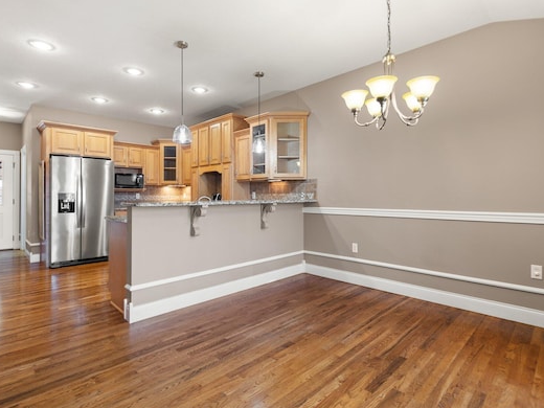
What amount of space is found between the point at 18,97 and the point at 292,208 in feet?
15.7

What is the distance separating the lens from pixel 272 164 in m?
4.64

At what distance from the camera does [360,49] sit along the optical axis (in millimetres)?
3463

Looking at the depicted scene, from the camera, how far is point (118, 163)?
20.5 feet

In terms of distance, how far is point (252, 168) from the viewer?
16.5 feet

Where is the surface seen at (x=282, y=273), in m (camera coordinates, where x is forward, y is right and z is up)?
(4.25, 0.15, -0.95)

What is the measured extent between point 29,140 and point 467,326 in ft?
23.4

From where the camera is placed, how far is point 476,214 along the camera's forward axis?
10.1 ft

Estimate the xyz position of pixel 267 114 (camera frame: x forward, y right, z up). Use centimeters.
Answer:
(463, -7, 133)

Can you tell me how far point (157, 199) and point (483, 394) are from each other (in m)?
6.57

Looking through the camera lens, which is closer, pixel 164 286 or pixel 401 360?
pixel 401 360

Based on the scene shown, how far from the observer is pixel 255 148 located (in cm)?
487

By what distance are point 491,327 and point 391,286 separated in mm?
1086

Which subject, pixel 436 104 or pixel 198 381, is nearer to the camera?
pixel 198 381

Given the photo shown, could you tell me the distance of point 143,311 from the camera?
2.87 meters

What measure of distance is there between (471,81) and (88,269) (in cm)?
568

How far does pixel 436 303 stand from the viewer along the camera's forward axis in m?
3.32

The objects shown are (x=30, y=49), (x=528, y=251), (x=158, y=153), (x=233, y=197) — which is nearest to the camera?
(x=528, y=251)

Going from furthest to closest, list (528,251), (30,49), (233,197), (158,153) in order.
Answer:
(158,153), (233,197), (30,49), (528,251)

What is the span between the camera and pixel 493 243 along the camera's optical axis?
118 inches

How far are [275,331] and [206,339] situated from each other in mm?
575

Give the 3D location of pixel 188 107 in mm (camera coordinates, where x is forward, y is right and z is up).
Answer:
(5722, -1533, 1784)
